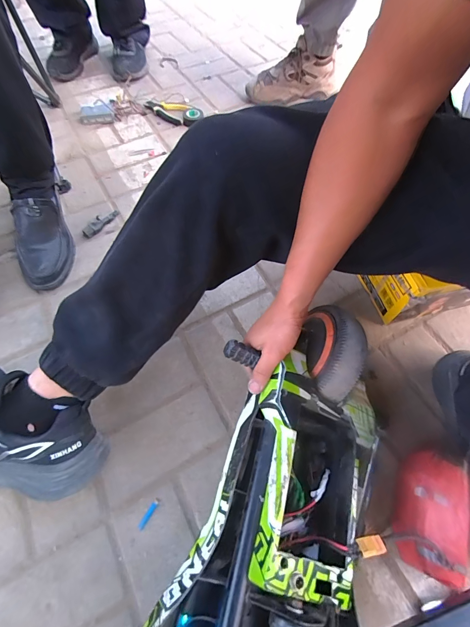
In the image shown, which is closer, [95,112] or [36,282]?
[36,282]

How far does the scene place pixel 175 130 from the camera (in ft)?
2.735

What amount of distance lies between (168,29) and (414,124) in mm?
1259

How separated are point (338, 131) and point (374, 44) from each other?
0.209 feet

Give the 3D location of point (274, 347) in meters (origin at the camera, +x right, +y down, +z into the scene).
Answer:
(0.048, 0.041, 0.378)

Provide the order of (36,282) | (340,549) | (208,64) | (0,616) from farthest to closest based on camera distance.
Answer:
1. (208,64)
2. (36,282)
3. (0,616)
4. (340,549)

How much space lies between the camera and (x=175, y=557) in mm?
405

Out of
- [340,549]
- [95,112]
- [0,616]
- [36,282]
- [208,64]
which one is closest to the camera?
[340,549]

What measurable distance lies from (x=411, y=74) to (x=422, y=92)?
0.023 m

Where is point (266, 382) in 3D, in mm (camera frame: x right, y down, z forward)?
(39, 84, 380)

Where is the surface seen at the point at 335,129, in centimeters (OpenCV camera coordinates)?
(9.5, -17.5, 28.6)

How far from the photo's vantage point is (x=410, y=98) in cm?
25.1

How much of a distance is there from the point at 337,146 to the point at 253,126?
0.105 meters

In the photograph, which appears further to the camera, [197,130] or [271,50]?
[271,50]

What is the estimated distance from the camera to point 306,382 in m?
0.379

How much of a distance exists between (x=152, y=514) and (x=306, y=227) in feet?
1.396

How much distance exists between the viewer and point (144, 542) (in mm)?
414

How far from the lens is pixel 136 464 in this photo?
1.494 feet

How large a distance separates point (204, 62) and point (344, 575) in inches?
52.49

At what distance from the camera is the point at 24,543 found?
411mm

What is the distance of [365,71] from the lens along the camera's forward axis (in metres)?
0.248

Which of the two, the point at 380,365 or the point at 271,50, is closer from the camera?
the point at 380,365

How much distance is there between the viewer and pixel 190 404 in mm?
497
